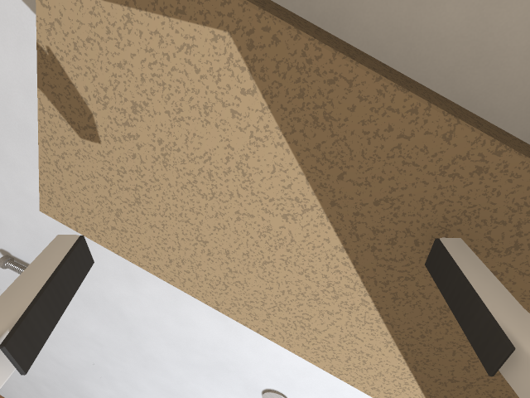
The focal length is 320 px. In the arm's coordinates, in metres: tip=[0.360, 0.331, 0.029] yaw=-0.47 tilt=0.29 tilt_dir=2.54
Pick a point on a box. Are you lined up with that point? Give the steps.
Box: at (280, 181)
Spot straight below the gripper: (278, 211)
Gap right in the image ≈ 0.000 m
Gap up in the image ≈ 0.013 m
Image right, in the arm's axes = (cos(yaw), sin(yaw)) = (cos(-0.47), sin(-0.47)) = (0.892, -0.453)
Image up, in the arm's axes = (-sin(yaw), cos(yaw)) = (0.453, 0.892)
Move = gap right × image right + gap up × image up = 0.000 × (0.892, -0.453) + 0.013 × (0.453, 0.892) = (0.006, 0.012) m
Target = tip + move = (0.360, 0.331) + (0.006, 0.012) = (0.366, 0.343) m
Distance to move = √(0.006² + 0.012²) = 0.013 m
Lined up (within 0.02 m)? 0.013 < 0.02, so yes
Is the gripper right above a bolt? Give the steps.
Bolt: at (11, 264)
Spot straight below the gripper: (278, 211)
Gap right in the image ≈ -0.201 m
Gap up in the image ≈ -0.102 m
Image right, in the arm's axes = (cos(yaw), sin(yaw)) = (cos(-0.47), sin(-0.47)) = (0.892, -0.453)
Image up, in the arm's axes = (-sin(yaw), cos(yaw)) = (0.453, 0.892)
Move = gap right × image right + gap up × image up = -0.201 × (0.892, -0.453) + (-0.102) × (0.453, 0.892) = (-0.225, 0.000) m
Target = tip + move = (0.360, 0.331) + (-0.225, 0.000) = (0.135, 0.331) m
Distance to move = √((-0.225)² + 0.000²) = 0.225 m
Lined up (within 0.02 m)? 0.225 ≥ 0.02, so no
